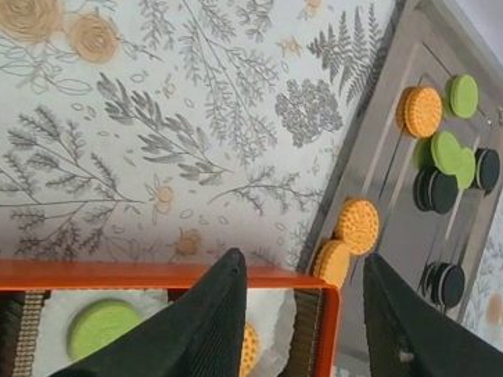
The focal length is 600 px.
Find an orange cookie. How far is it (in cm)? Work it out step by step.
Location: (358, 222)
Endpoints: (357, 198), (357, 254)
Apparent size = 254 − 198 = 56 px
Actual size ≈ 4.7 cm
Distance = focal length × actual size ÷ apparent size = 600 × 4.7 ÷ 56 = 50.4 cm
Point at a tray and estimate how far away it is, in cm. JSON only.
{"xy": [423, 239], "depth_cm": 60.0}
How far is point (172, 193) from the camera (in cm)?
38.7
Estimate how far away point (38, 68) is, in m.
0.32
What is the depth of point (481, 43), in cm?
65.8
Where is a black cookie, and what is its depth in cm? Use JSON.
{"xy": [485, 155], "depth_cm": 65.7}
